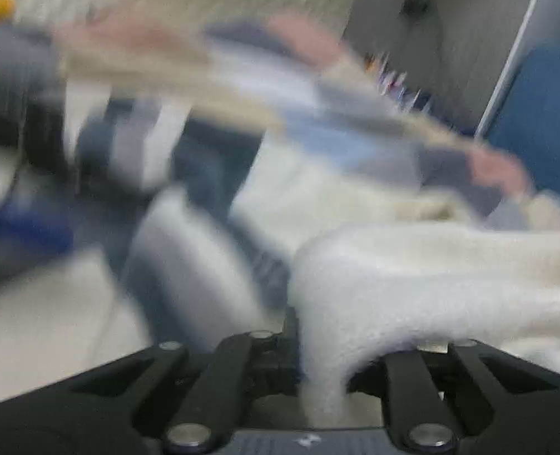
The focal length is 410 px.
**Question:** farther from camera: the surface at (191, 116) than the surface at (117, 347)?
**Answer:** yes

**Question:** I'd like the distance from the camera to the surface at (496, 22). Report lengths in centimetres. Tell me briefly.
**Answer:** Around 121.1 cm.

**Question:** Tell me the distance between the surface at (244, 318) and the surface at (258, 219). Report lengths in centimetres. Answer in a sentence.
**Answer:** I'd say 13.5 cm.

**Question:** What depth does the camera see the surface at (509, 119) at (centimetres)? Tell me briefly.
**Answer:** 127.9 cm, roughly.

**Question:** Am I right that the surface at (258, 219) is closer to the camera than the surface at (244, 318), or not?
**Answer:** no

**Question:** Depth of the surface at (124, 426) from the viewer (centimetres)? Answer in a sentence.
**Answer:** The depth is 5.7 cm.

